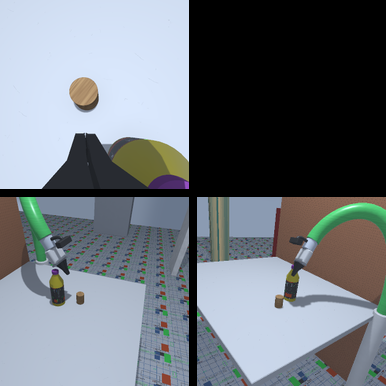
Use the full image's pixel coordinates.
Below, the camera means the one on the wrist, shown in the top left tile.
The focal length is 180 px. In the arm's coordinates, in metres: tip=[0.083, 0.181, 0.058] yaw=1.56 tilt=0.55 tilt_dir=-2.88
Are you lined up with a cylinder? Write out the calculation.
Cylinder: at (84, 93)
Where the gripper would land: (94, 136)
Error right in the image ≈ -0.010 m
Error up in the image ≈ 0.053 m
Image right, in the arm's axes = (cos(yaw), sin(yaw)) = (cos(1.56), sin(1.56)) = (0.011, 1.000)
Image up, in the arm's axes = (-sin(yaw), cos(yaw)) = (-1.000, 0.011)
Move = error right × image right + error up × image up = -0.010 × (0.011, 1.000) + 0.053 × (-1.000, 0.011) = (-0.053, -0.009) m
New position = tip + move = (0.083, 0.181) + (-0.053, -0.009) = (0.030, 0.172) m
Distance to move = √((-0.053)² + (-0.009)²) = 0.054 m
Lined up (within 0.02 m)? 0.054 ≥ 0.02, so no
